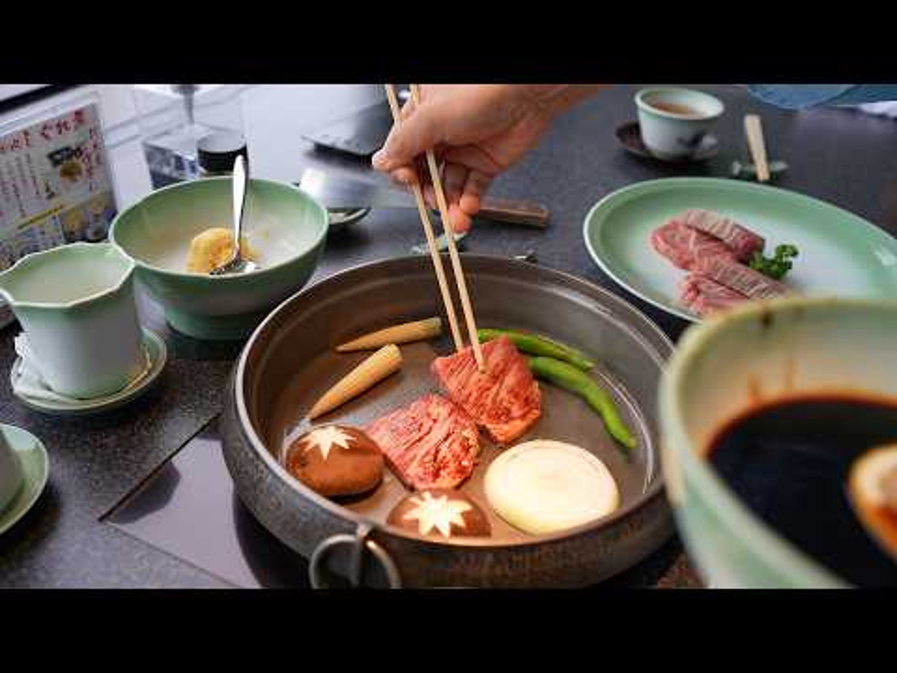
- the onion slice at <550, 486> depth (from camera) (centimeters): 56
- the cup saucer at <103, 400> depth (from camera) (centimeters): 58
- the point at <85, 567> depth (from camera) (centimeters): 52
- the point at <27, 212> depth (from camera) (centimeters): 65
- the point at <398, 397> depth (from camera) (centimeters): 64
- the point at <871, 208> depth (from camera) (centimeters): 86
